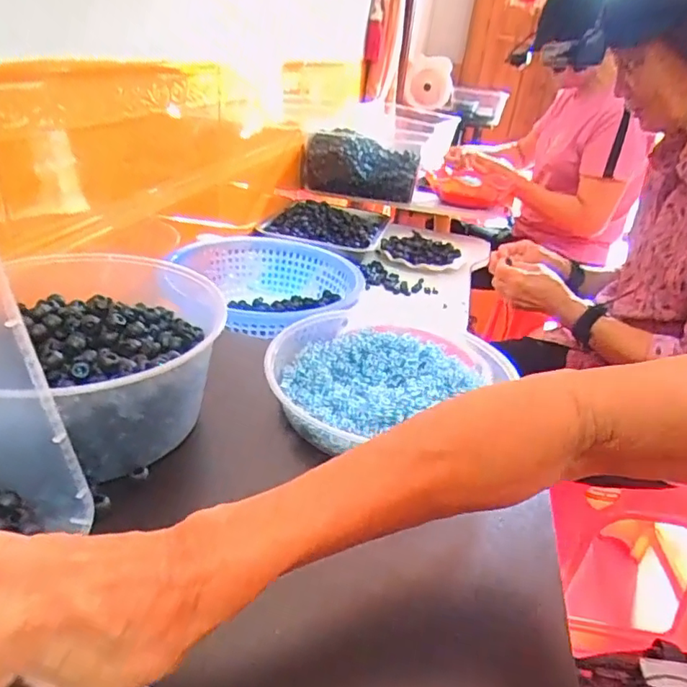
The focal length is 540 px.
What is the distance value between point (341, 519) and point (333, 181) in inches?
44.92

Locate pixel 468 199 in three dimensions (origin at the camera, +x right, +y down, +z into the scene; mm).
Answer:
(303, -349, 1316)

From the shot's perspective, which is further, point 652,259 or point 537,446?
point 652,259

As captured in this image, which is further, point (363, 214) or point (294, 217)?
point (363, 214)

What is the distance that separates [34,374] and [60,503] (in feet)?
0.30

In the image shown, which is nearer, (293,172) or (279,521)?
(279,521)

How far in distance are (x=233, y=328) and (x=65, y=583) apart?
0.45m

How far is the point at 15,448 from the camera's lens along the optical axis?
32.5 centimetres

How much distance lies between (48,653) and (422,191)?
4.450 ft

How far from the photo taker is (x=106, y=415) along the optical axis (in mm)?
353

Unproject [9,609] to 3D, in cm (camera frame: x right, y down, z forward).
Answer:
(-12.5, 10.0, 20.3)

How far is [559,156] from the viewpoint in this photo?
139.7 centimetres

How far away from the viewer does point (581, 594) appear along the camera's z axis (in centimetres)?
137.1

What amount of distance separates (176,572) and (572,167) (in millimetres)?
1481

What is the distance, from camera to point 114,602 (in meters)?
0.22

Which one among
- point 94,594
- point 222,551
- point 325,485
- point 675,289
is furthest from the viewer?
point 675,289

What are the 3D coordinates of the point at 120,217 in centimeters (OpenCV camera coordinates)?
(-33.4, -18.9, 81.2)

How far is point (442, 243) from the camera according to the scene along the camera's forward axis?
1.18 meters

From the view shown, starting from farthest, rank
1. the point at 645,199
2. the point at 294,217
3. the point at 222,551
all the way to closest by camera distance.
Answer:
the point at 294,217, the point at 645,199, the point at 222,551

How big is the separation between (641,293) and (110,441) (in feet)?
2.60

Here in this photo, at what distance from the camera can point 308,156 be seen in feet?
4.15

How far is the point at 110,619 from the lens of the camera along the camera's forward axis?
0.705 feet

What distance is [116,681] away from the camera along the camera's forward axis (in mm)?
214
